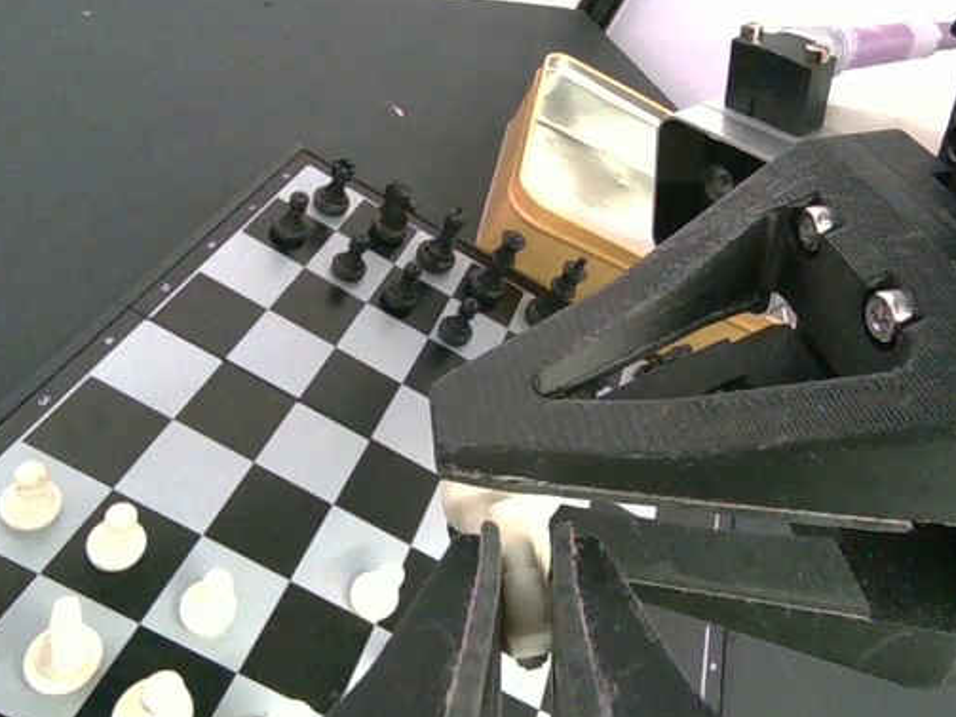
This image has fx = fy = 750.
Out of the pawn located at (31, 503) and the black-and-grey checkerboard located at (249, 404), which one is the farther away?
the black-and-grey checkerboard
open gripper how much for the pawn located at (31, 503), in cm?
1.6 centimeters
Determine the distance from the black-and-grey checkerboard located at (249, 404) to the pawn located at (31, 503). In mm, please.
76 millimeters
